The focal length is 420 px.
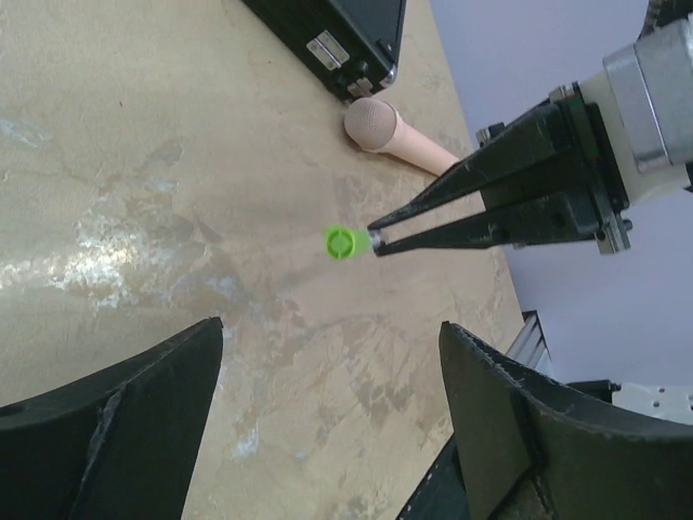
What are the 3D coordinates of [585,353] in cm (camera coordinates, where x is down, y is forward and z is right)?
(15.5, 71.7, 39.7)

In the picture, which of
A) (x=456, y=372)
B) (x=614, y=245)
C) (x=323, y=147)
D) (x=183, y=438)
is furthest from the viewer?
(x=323, y=147)

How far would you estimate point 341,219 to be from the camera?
383 millimetres

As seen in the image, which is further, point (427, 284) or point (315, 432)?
point (427, 284)

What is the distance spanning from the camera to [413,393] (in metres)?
0.417

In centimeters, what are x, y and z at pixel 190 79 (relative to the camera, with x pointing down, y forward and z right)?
(-12.5, 28.5, -11.1)

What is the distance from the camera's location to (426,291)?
18.71 inches

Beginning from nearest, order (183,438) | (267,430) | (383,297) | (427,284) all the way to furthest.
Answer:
1. (183,438)
2. (267,430)
3. (383,297)
4. (427,284)

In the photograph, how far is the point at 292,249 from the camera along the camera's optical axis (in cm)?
32.9

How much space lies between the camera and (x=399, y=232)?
17.94 inches

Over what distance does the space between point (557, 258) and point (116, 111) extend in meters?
0.660

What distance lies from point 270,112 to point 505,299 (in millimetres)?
483

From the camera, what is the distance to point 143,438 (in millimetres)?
92

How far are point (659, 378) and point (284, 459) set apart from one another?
25.71 inches

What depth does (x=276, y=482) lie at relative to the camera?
0.906 feet

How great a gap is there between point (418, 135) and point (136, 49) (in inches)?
11.07

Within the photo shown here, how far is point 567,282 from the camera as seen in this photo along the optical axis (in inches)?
27.44

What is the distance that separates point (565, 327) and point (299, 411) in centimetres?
58.5

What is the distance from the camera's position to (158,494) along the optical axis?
10.1 cm

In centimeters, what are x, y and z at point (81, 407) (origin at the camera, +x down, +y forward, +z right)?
(2.5, 7.2, -4.7)

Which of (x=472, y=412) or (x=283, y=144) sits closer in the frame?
(x=472, y=412)

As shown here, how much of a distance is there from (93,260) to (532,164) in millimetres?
223

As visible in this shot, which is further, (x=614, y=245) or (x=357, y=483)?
(x=357, y=483)
